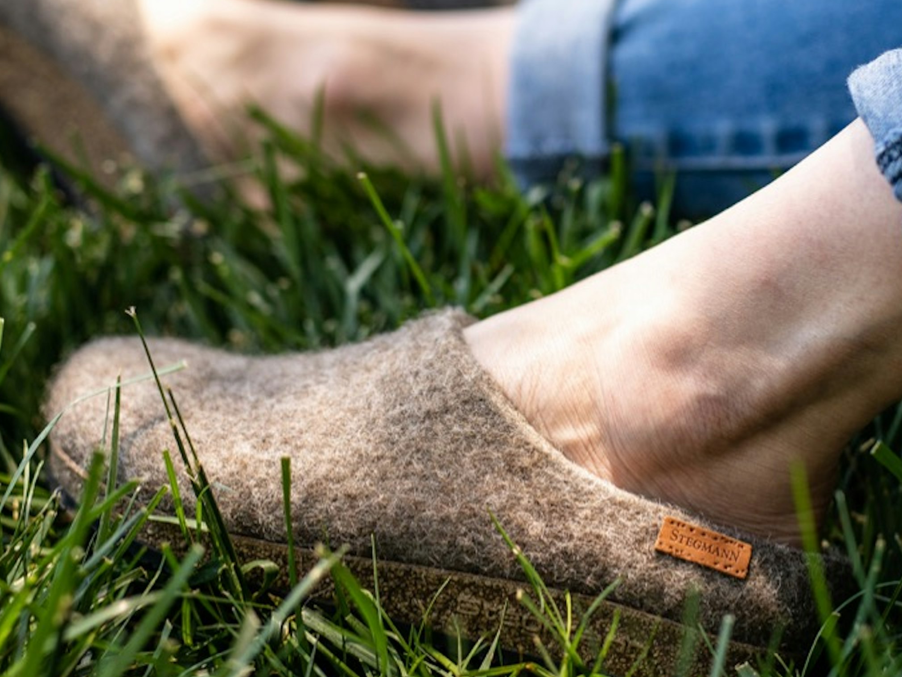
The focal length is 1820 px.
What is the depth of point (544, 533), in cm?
60.3
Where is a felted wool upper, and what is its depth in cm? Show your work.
Pixel: (403, 468)
Endpoints: (60, 372), (841, 585)
Size in the image = √((841 - 60)² + (585 - 372)²) = 810 px
Actual size ≈ 27.2 cm
Distance = focal length · actual size / size in the image = 1820 · 27.2 / 810 = 61.1 cm
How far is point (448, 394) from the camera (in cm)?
61.8
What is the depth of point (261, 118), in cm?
79.0
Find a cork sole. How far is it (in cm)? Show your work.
Pixel: (499, 612)
Endpoints: (144, 530), (755, 658)
Size in the image = √((755 - 144)² + (658 - 530)²) = 624 px
Actual size ≈ 20.8 cm
Distance = focal length · actual size / size in the image = 1820 · 20.8 / 624 = 60.7 cm
